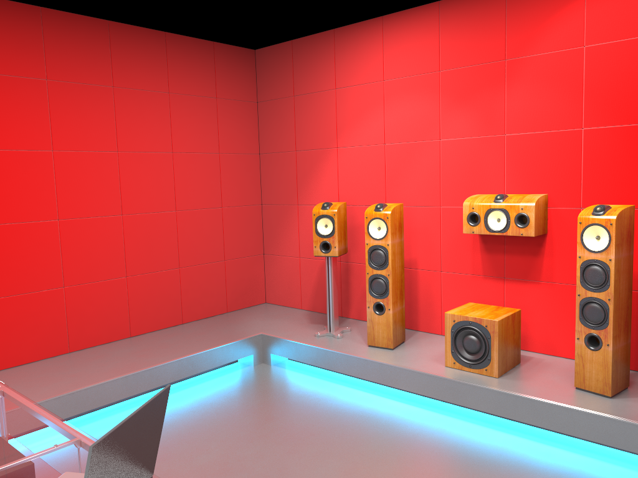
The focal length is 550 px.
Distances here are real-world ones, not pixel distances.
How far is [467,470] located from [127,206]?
316cm

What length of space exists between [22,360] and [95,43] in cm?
239

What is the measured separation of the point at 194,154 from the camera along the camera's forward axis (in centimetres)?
488

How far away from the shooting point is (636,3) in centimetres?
320

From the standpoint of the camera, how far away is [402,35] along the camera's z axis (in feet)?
13.9

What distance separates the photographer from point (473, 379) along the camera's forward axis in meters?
3.34

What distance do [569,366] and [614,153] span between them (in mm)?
1358

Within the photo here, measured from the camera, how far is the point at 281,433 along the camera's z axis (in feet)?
10.7

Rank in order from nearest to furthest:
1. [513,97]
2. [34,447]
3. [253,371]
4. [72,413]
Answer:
[34,447], [72,413], [513,97], [253,371]

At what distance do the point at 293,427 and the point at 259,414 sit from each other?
312mm

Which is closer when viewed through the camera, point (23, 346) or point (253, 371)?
point (23, 346)

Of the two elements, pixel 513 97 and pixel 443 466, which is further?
pixel 513 97

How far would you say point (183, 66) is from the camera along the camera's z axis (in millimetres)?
4755

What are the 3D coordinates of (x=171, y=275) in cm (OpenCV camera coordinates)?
(-127, 31, 477)

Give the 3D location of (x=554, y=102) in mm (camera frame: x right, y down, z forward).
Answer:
(1515, -881, 3559)

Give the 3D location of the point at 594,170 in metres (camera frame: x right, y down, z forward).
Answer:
(1.71, -0.43, 3.44)

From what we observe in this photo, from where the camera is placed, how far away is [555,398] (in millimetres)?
3038

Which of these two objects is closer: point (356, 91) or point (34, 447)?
point (34, 447)

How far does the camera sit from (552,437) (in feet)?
10.2

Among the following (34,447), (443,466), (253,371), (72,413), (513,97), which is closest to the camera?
(34,447)

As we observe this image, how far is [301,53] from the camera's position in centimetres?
496

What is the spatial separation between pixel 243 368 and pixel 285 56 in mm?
2812

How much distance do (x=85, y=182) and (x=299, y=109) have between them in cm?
196
